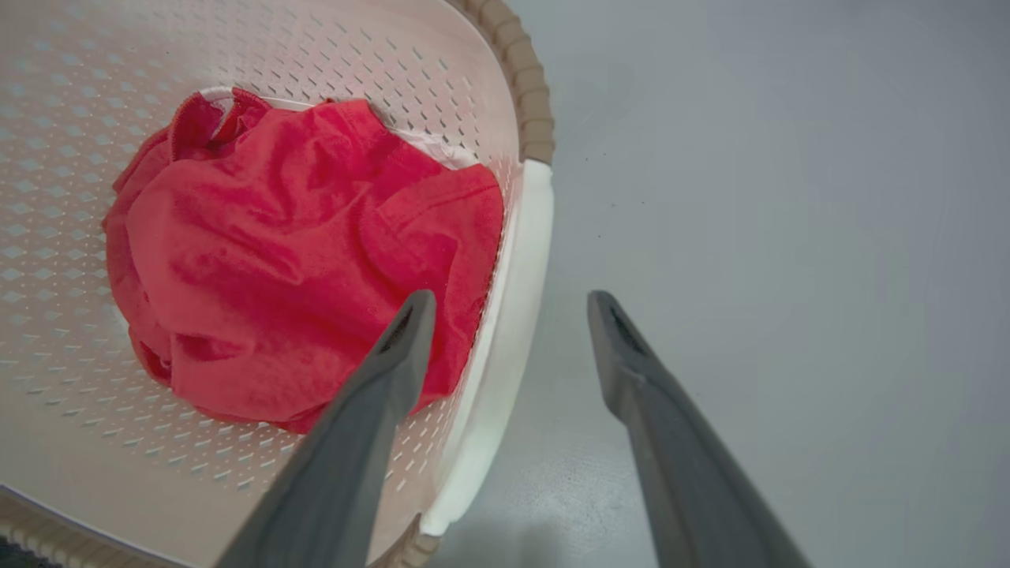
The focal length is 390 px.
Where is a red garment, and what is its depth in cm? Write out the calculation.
Pixel: (286, 219)
Edges: (267, 421), (324, 104)
Size in pixels = √((324 - 267)² + (421 - 104)²) = 322 px
True size ≈ 19.8 cm
Depth = focal length × true size / size in pixels = 390 × 19.8 / 322 = 24.0 cm
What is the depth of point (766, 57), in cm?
26.2
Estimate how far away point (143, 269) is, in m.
0.218
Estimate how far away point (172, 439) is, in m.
0.199
